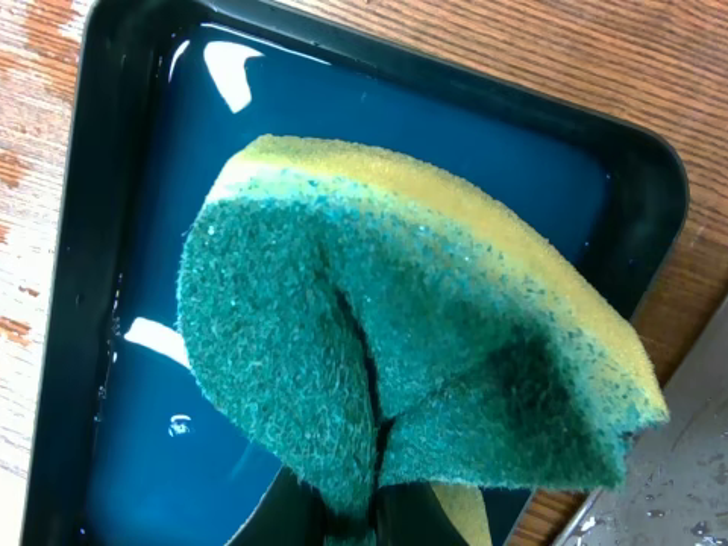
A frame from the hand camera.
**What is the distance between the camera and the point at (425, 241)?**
6 centimeters

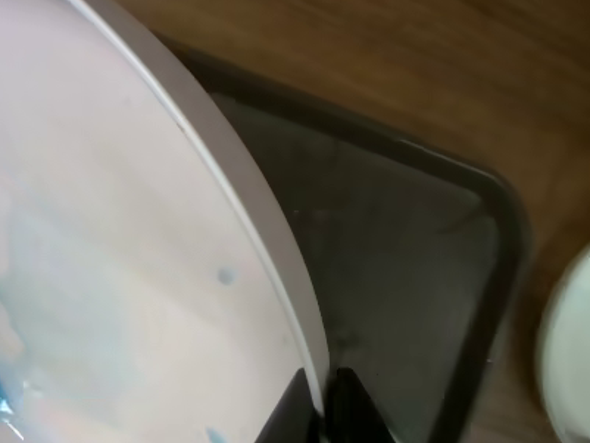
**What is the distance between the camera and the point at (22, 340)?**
13 centimeters

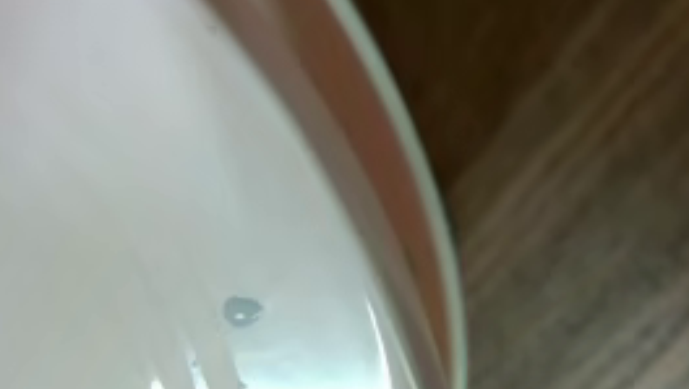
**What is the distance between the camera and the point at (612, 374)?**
12 centimeters

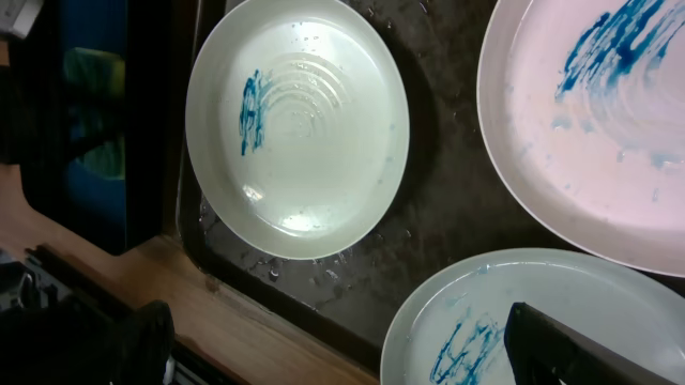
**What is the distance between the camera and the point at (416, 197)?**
23 centimeters

